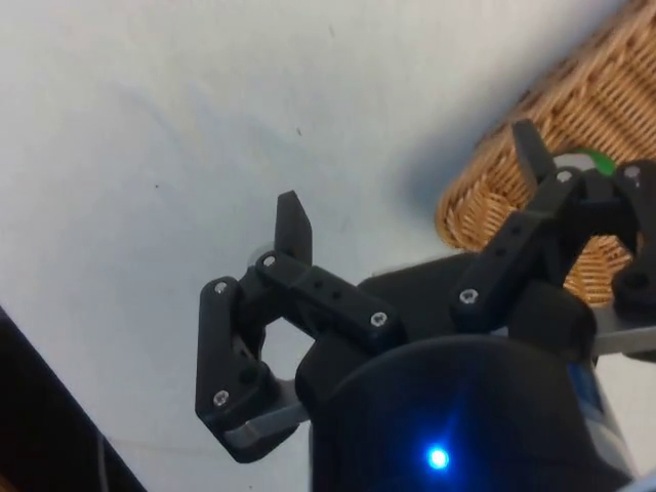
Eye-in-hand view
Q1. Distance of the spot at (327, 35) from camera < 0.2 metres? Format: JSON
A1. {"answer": false}

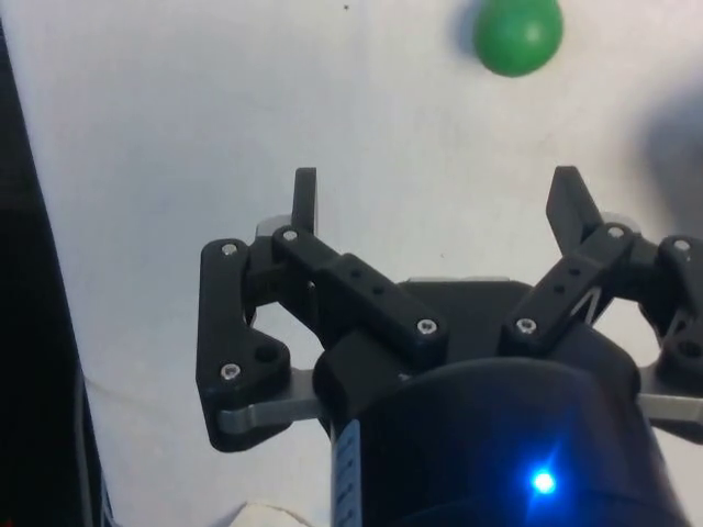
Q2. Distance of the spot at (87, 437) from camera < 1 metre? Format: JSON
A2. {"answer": true}

